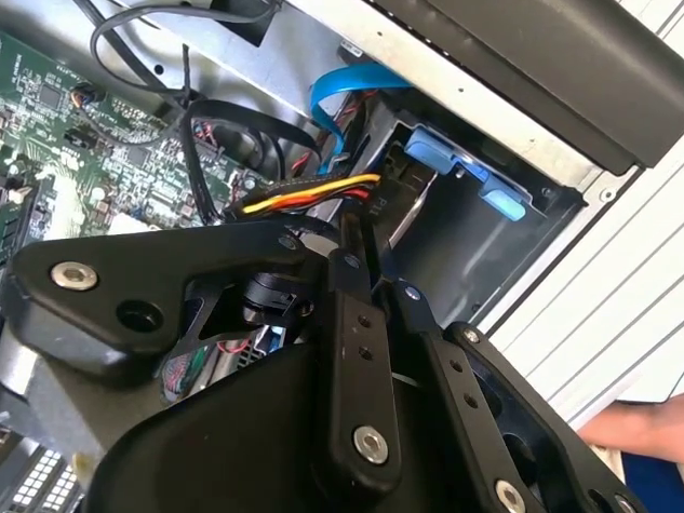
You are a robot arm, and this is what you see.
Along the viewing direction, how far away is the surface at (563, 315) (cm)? I'd estimate 36.8 cm.
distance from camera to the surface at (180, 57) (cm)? Somewhere near 26.1 cm.
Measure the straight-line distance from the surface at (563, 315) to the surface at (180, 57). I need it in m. About 0.355 m, straight-line.
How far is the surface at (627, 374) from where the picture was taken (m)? Approximately 0.404 m.
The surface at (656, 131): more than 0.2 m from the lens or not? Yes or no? No.
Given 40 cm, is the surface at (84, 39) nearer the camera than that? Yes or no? Yes.
